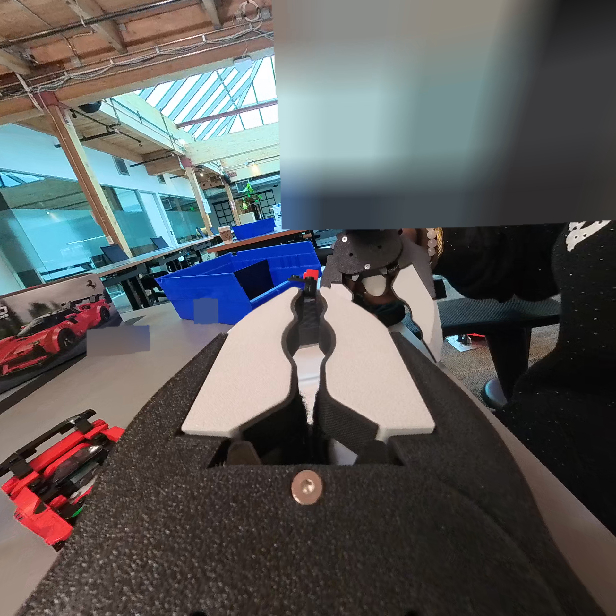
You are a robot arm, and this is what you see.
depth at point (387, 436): 6.3 centimeters.
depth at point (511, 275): 33.3 centimeters.
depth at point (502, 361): 39.8 centimeters.
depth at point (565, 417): 17.2 centimeters.
